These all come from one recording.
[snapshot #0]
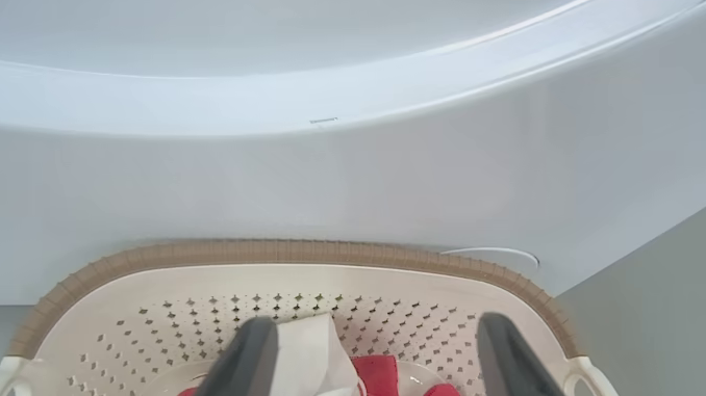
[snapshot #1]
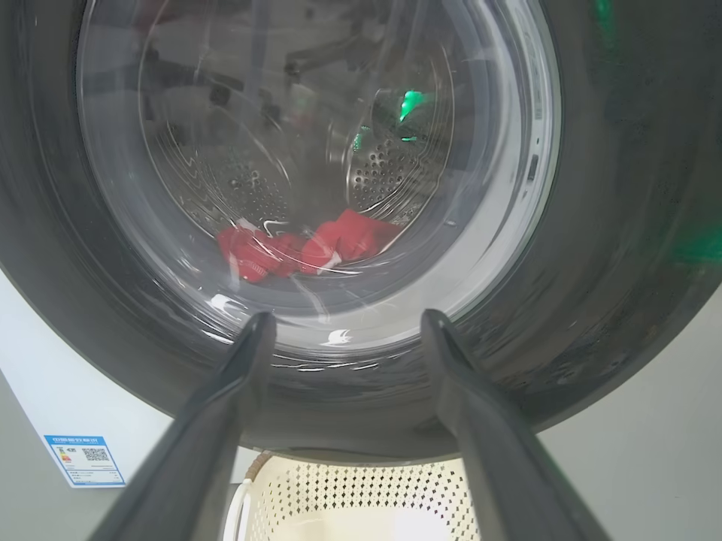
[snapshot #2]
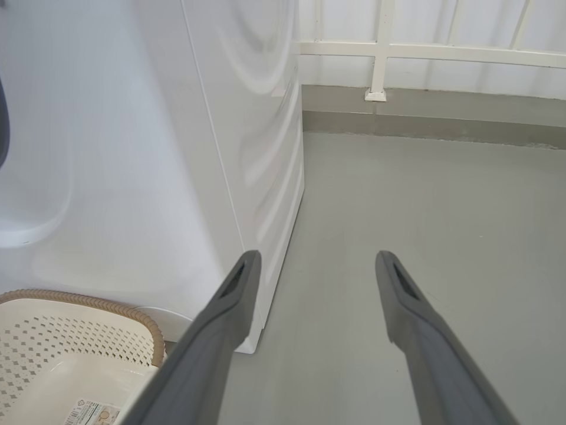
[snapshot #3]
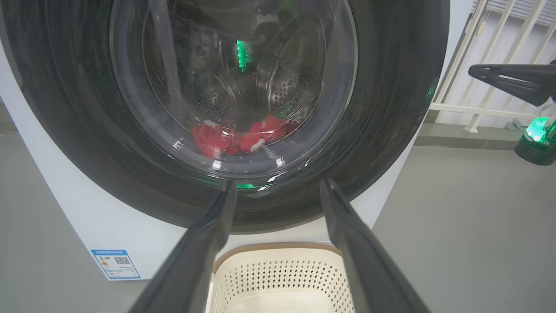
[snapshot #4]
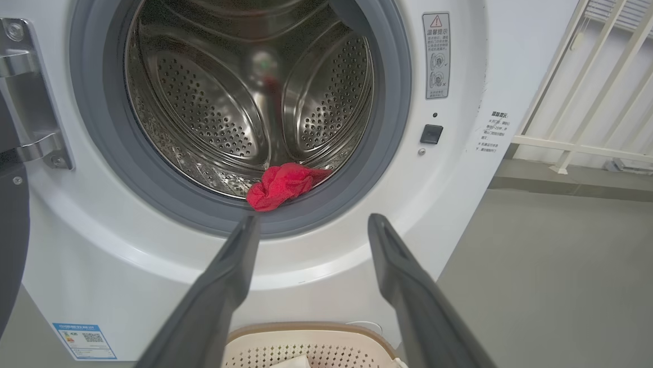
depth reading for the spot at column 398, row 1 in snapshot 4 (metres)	0.26
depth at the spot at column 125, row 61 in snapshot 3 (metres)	0.26
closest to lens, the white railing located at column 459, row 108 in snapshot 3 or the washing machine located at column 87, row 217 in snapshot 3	washing machine
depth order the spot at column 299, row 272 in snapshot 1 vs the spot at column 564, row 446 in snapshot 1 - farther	spot at column 564, row 446 in snapshot 1
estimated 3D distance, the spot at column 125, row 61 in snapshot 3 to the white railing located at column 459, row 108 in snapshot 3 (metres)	1.91
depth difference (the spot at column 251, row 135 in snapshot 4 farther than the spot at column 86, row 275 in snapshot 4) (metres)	0.34
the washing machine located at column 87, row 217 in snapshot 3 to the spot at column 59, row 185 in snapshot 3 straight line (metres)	0.07
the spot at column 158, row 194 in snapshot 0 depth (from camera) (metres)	0.24
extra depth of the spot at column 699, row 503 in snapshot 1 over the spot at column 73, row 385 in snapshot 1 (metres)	0.20
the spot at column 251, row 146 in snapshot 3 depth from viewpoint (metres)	0.39
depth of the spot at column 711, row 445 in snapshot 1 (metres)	0.66
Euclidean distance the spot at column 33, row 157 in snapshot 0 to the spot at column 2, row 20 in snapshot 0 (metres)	0.06
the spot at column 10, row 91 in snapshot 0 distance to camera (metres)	0.19
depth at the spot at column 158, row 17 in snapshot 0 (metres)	0.18
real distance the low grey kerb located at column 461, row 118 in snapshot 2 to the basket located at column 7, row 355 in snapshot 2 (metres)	1.20
